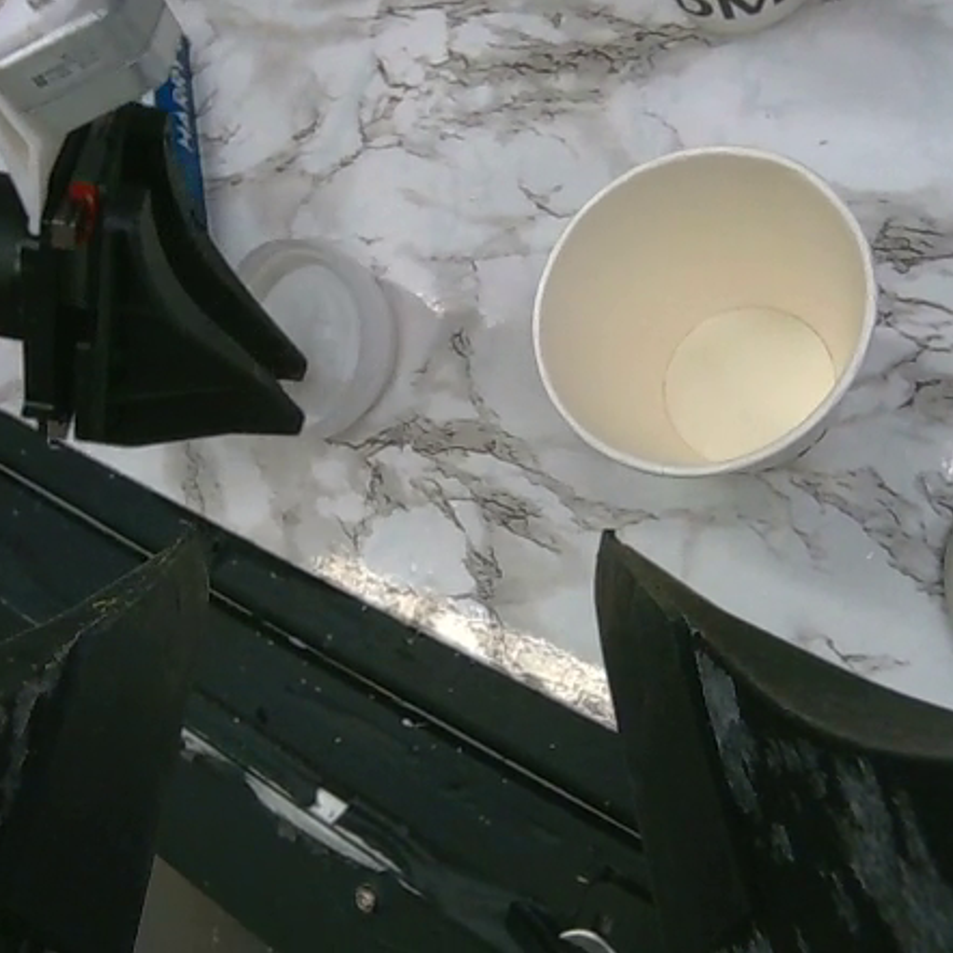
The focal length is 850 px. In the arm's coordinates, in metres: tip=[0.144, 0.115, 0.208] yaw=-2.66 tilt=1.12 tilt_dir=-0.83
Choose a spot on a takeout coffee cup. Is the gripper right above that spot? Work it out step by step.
Takeout coffee cup: at (708, 309)
Spot straight below the gripper: (665, 575)
Gap right in the image ≈ 0.024 m
Gap up in the image ≈ 0.098 m
Image right, in the arm's axes = (cos(yaw), sin(yaw)) = (cos(-2.66), sin(-2.66)) = (-0.886, -0.463)
Image up, in the arm's axes = (-sin(yaw), cos(yaw)) = (0.463, -0.886)
Move = gap right * image right + gap up * image up = 0.024 * (-0.886, -0.463) + 0.098 * (0.463, -0.886) = (0.024, -0.098) m
Goal = tip + move = (0.144, 0.115) + (0.024, -0.098) = (0.168, 0.017) m
Distance to move = sqrt(0.024^2 + (-0.098)^2) = 0.101 m
Lined up (within 0.02 m)? 0.101 >= 0.02, so no
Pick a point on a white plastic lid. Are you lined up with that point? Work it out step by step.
White plastic lid: at (313, 289)
Spot straight below the gripper: (665, 575)
Gap right in the image ≈ -0.161 m
Gap up in the image ≈ 0.143 m
Image right, in the arm's axes = (cos(yaw), sin(yaw)) = (cos(-2.66), sin(-2.66)) = (-0.886, -0.463)
Image up, in the arm's axes = (-sin(yaw), cos(yaw)) = (0.463, -0.886)
Move = gap right * image right + gap up * image up = -0.161 * (-0.886, -0.463) + 0.143 * (0.463, -0.886) = (0.209, -0.052) m
Goal = tip + move = (0.144, 0.115) + (0.209, -0.052) = (0.353, 0.063) m
Distance to move = sqrt(0.209^2 + (-0.052)^2) = 0.215 m
Lined up (within 0.02 m)? 0.215 >= 0.02, so no
